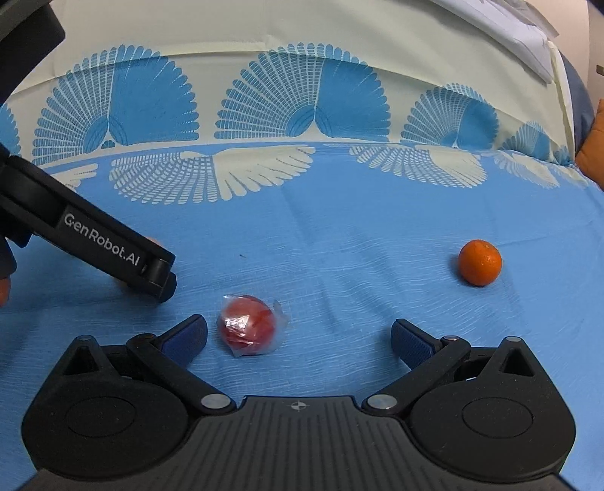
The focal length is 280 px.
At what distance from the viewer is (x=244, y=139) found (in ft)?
1.22

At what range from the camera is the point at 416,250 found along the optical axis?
0.681ft

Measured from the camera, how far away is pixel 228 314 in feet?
0.44

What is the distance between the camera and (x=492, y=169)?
1.272 ft

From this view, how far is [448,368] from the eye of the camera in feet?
0.23

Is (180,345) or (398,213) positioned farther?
(398,213)

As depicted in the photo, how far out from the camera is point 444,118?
439 millimetres

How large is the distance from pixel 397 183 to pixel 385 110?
0.627 ft

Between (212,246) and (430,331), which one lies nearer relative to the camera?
(430,331)

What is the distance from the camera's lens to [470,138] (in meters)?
0.47

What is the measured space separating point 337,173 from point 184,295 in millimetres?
219

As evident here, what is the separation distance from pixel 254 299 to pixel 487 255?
0.16 m

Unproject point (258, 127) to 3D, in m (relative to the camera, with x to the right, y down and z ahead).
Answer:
(-0.060, -0.179, 0.372)

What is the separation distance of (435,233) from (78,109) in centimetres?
47.6

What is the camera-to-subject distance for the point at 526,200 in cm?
31.2

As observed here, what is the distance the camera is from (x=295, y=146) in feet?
1.21

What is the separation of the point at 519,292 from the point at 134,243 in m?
0.25

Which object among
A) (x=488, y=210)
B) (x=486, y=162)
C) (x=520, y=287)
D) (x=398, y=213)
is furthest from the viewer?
(x=486, y=162)

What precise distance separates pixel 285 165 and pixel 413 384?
294 millimetres

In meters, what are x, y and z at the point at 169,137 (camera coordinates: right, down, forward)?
(-0.182, -0.162, 0.341)

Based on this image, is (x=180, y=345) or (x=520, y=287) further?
(x=520, y=287)

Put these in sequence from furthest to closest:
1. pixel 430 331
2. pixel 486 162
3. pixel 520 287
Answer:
1. pixel 486 162
2. pixel 520 287
3. pixel 430 331

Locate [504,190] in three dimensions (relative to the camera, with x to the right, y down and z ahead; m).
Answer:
(0.299, -0.092, 0.328)
